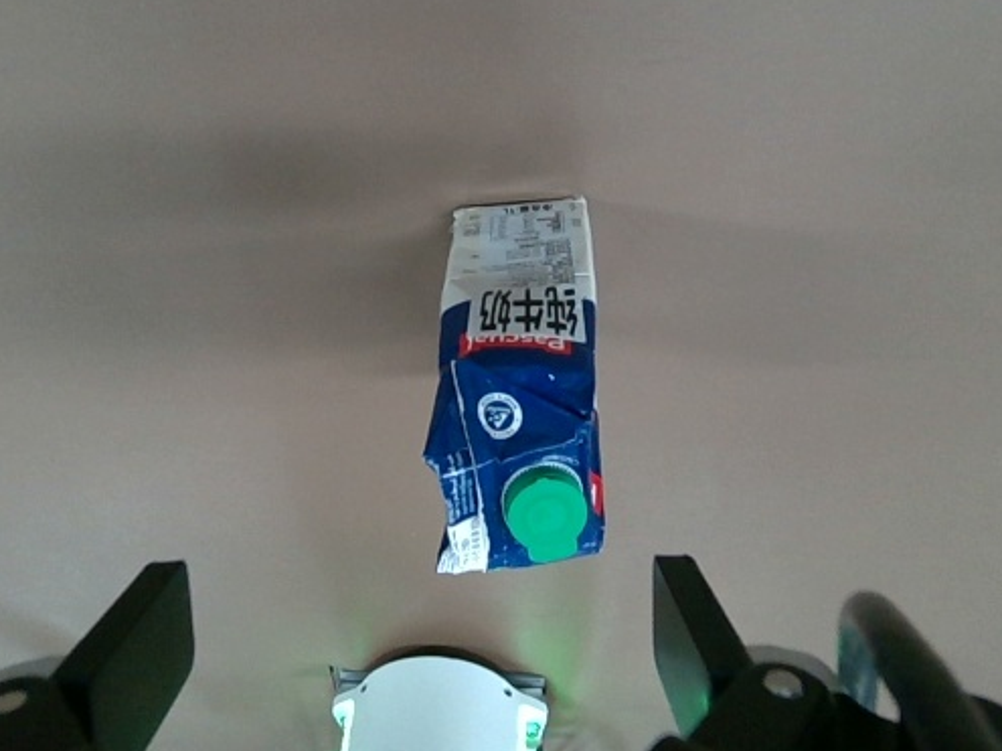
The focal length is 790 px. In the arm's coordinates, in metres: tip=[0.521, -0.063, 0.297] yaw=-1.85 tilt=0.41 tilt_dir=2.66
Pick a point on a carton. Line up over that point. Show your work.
Carton: at (521, 405)
Where the gripper would land: (495, 122)
Offset right in the image: about 0.019 m
Offset up in the image: about -0.054 m
Image right, in the arm's axes = (cos(yaw), sin(yaw)) = (cos(-1.85), sin(-1.85)) = (-0.276, -0.961)
Image up, in the arm's axes = (-sin(yaw), cos(yaw)) = (0.961, -0.276)
Move = offset right * image right + offset up * image up = 0.019 * (-0.276, -0.961) + (-0.054) * (0.961, -0.276) = (-0.057, -0.003) m
Goal = tip + move = (0.521, -0.063) + (-0.057, -0.003) = (0.464, -0.066) m
Distance to move = sqrt((-0.057)^2 + (-0.003)^2) = 0.057 m
Lined up already (within 0.02 m)? 0.057 >= 0.02, so no
